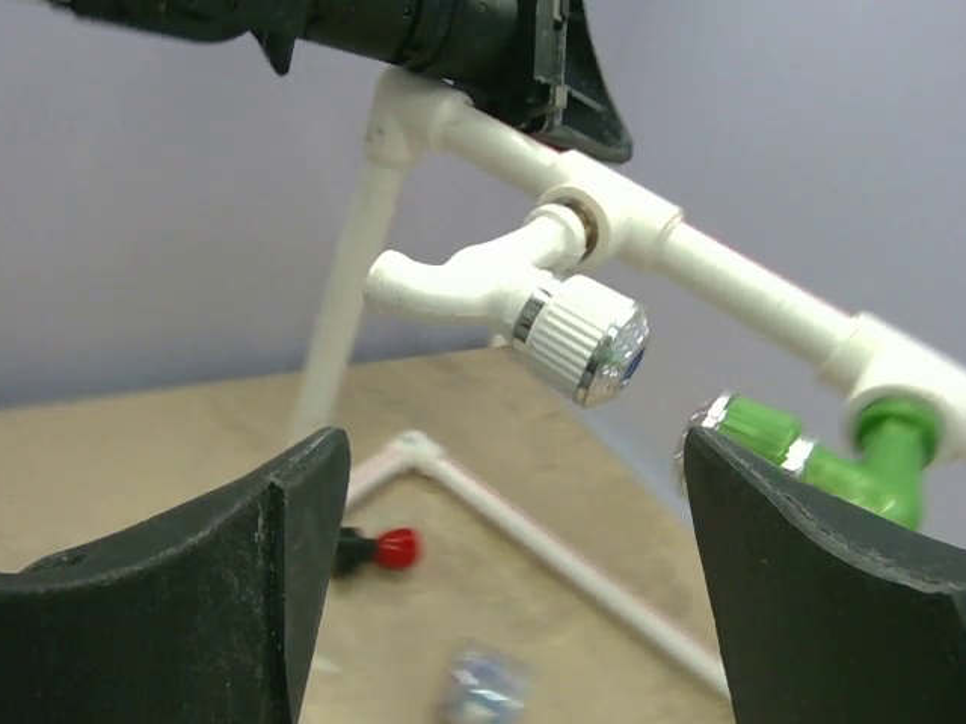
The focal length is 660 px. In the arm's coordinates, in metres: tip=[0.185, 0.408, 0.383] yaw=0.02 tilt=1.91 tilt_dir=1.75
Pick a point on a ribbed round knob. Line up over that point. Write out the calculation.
Ribbed round knob: pixel (580, 335)
Going straight down, the gripper lands: below the image
Error right in the image ≈ 0.018 m
Error up in the image ≈ 0.059 m
Image right, in the arm's axes = (cos(yaw), sin(yaw)) = (cos(0.02), sin(0.02)) = (1.000, 0.020)
Image up, in the arm's axes = (-sin(yaw), cos(yaw)) = (-0.020, 1.000)
Move = error right × image right + error up × image up = 0.018 × (1.000, 0.020) + 0.059 × (-0.020, 1.000) = (0.017, 0.059) m
Target = tip + move = (0.185, 0.408) + (0.017, 0.059) = (0.202, 0.467) m
Length of the move = √(0.017² + 0.059²) = 0.061 m
Lined up already (within 0.02 m)? 0.061 ≥ 0.02, so no
